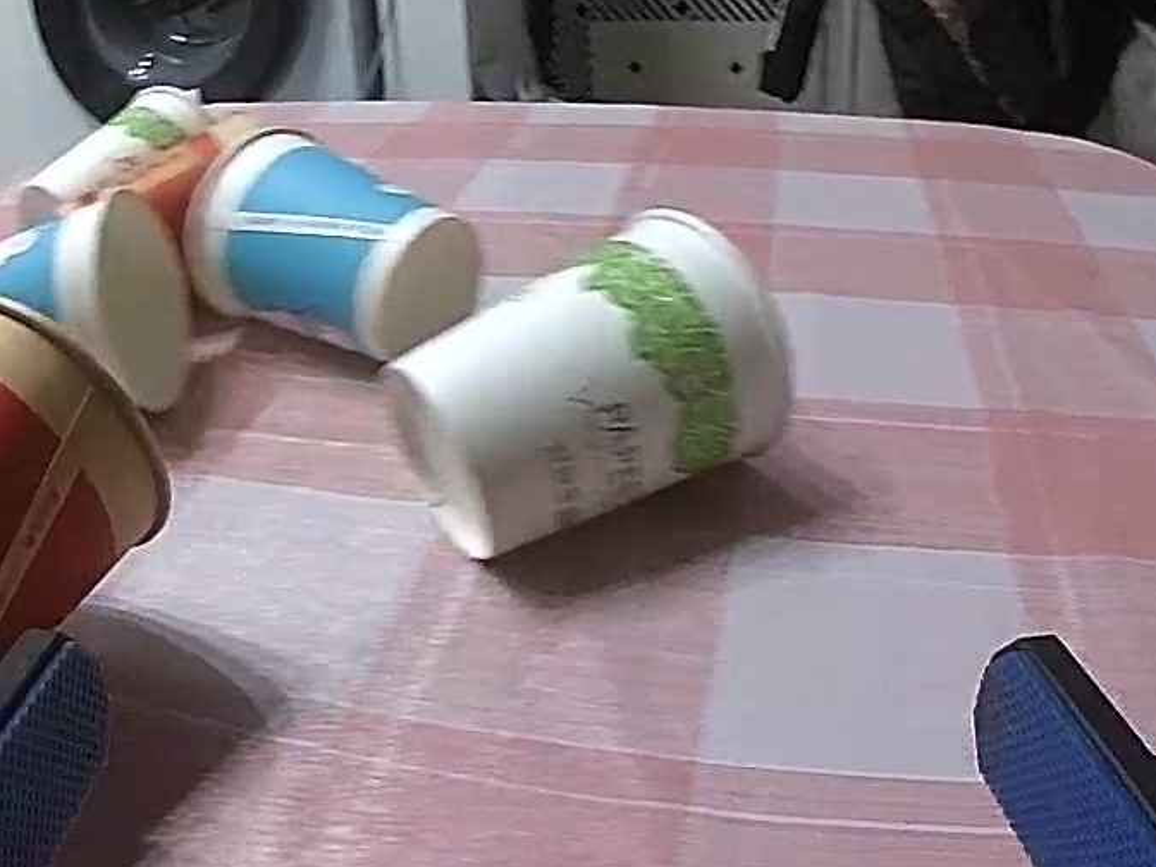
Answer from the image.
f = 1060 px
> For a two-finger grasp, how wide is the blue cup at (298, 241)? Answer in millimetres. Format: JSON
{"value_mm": 58}
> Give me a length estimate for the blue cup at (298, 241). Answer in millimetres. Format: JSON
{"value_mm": 104}
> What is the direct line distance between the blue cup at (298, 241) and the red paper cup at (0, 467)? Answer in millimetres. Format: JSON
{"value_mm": 172}
